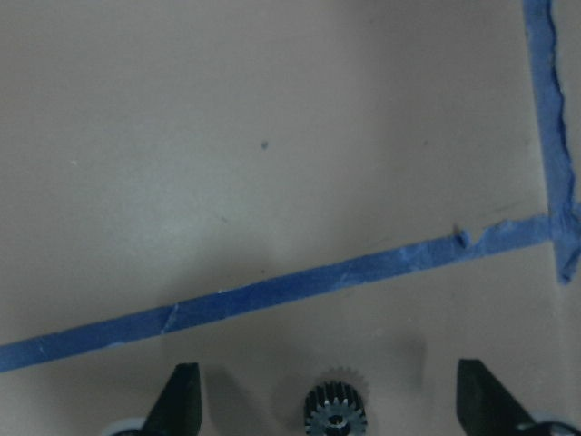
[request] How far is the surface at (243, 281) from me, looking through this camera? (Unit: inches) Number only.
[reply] 5.8
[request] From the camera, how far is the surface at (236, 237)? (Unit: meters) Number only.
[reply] 0.143
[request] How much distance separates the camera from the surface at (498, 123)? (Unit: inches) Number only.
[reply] 5.4
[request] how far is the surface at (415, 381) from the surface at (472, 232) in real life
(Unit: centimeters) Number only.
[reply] 5.9
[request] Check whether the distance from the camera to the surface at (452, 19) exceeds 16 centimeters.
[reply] No.
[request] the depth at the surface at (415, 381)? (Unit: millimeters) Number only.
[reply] 155
